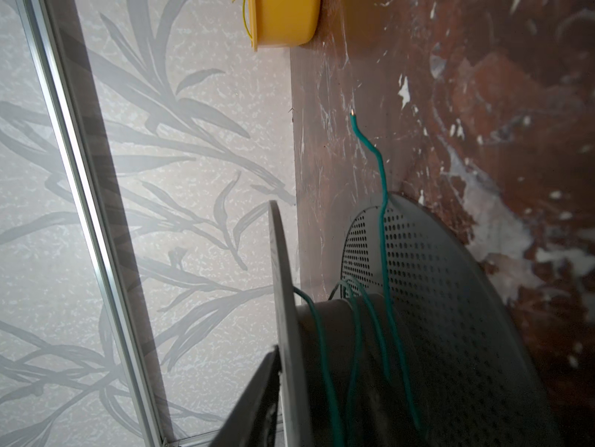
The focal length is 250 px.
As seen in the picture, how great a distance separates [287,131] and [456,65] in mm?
471

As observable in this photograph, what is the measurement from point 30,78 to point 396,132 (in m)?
0.622

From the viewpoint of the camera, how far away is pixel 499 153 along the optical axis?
0.070m

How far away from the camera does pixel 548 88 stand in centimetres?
5.6

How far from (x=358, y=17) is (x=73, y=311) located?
0.725 metres

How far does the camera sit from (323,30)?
238 millimetres

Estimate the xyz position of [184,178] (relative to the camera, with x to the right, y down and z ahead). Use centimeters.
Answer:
(-22.8, -8.6, 53.5)

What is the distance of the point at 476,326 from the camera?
80 millimetres

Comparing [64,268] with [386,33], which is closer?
[386,33]

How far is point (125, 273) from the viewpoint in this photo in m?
0.570

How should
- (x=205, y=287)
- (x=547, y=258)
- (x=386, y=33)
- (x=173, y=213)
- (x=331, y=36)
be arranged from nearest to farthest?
(x=547, y=258) < (x=386, y=33) < (x=331, y=36) < (x=173, y=213) < (x=205, y=287)

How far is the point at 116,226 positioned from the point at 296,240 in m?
0.368

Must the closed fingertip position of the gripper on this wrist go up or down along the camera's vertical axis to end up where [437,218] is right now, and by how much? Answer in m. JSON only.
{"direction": "up", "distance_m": 0.053}

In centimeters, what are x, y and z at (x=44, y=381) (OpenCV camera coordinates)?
(-55.7, 32.7, 61.0)

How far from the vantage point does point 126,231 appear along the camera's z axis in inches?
21.55

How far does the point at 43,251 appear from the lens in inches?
21.16

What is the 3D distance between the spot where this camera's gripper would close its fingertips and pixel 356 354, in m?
0.016

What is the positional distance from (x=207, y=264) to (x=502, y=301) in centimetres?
58.5

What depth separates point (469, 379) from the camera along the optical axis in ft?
0.276

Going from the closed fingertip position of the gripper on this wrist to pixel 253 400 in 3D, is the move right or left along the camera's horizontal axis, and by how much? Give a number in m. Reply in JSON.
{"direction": "left", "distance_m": 0.020}

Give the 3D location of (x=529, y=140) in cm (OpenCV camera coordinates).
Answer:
(6.2, -2.0, 6.1)

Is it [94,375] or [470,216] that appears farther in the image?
[94,375]

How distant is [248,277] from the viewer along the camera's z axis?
611mm

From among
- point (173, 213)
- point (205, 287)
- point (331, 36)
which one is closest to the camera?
point (331, 36)

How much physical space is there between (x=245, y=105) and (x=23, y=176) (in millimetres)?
414

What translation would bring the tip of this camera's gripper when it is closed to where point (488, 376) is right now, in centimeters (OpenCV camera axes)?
(5.5, -0.4, -1.8)

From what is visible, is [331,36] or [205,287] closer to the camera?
[331,36]
